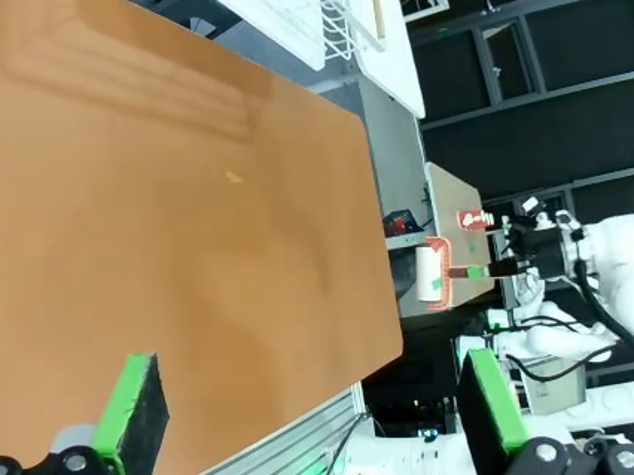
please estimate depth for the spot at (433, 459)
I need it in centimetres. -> 104.8 centimeters
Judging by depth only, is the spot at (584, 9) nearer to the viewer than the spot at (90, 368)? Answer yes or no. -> no
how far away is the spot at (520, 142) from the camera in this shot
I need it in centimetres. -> 383.4 centimeters
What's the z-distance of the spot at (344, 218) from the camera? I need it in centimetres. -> 111.0 centimeters
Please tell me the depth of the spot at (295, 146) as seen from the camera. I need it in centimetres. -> 97.3 centimeters
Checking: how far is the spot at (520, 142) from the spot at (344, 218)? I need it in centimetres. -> 317.1 centimeters
